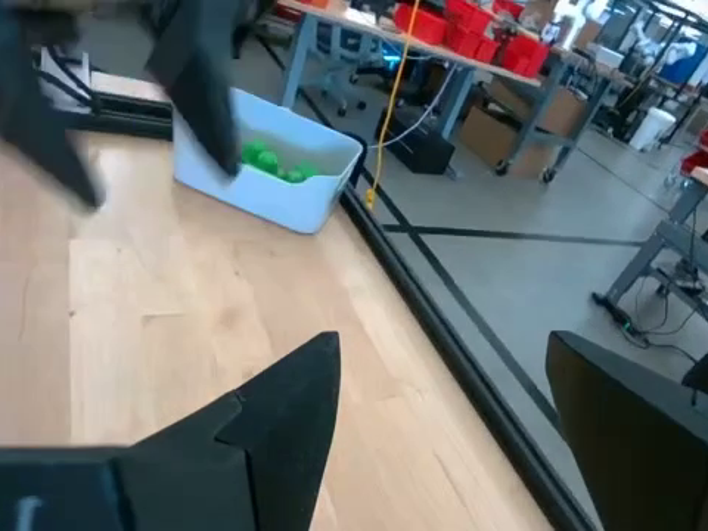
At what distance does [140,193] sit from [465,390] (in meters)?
0.380

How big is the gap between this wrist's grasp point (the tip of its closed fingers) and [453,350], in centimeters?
34.9

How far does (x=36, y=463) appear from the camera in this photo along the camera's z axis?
37mm

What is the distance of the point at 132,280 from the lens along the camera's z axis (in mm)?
410

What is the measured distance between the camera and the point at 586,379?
0.274ft

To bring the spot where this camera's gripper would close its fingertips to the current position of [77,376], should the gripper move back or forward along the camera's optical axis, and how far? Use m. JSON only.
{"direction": "forward", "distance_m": 0.220}

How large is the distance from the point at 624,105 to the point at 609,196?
200.7 cm

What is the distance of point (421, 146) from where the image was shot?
305.8 centimetres

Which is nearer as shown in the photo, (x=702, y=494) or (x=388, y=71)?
(x=702, y=494)

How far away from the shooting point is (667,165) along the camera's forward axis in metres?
5.156

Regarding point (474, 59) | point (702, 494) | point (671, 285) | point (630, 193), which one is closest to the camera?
point (702, 494)

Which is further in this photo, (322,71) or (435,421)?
(322,71)

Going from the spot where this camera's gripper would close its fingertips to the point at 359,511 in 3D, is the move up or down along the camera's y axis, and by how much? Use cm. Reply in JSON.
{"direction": "down", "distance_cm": 14.1}

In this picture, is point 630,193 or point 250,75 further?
point 630,193

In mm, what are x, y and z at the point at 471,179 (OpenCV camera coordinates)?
(835, -611, 3322)

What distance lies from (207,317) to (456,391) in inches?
8.83

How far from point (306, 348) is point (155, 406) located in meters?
0.273

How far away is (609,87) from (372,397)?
386.6 centimetres

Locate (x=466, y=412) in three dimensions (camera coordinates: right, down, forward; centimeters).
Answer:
(9.8, 12.8, 40.6)

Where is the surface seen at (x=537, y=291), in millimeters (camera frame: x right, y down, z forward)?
(942, 133, 2365)

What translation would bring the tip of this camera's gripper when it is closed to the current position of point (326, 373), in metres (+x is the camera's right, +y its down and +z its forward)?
(-0.026, 0.002, -0.017)

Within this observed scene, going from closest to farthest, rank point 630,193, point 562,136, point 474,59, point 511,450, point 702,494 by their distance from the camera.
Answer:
point 702,494, point 511,450, point 474,59, point 562,136, point 630,193

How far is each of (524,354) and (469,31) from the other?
180.0 centimetres

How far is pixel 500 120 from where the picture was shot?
354.3cm

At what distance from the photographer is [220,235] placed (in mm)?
497

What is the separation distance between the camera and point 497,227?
2.827 m

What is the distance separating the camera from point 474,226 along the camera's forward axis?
2.714m
